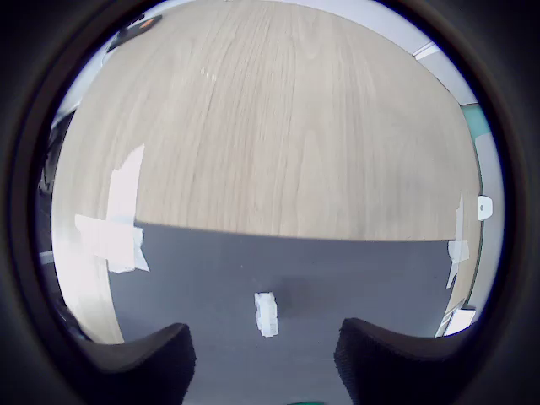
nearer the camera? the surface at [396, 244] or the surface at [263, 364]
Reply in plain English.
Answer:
The surface at [263, 364].
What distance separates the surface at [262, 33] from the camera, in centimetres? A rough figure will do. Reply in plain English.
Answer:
Somewhere near 17 centimeters.
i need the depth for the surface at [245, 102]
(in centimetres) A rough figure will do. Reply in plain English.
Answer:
Around 16 centimeters.
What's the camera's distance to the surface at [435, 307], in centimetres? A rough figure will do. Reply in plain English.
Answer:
I'd say 19 centimeters.
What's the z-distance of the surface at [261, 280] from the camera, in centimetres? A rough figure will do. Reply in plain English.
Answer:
Its depth is about 15 centimeters.
